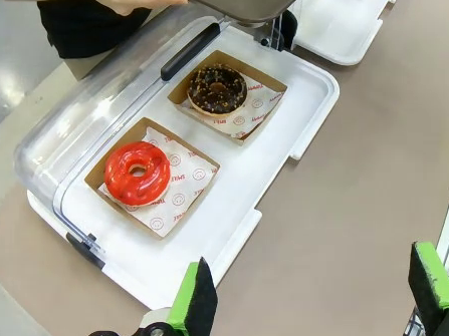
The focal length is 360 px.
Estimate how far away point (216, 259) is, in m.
0.431
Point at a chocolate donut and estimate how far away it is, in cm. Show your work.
Position in the image: (216, 92)
Endpoints: (190, 81), (244, 99)
Size in pixels = √((244 − 190)² + (99 − 81)²) = 57 px
Real size ≈ 8.9 cm
Distance = focal length × real size / size in pixels = 360 × 8.9 / 57 = 56.2 cm
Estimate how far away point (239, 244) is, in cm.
44.3
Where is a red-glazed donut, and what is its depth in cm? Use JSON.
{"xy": [132, 189], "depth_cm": 44.1}
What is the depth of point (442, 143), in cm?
60.4
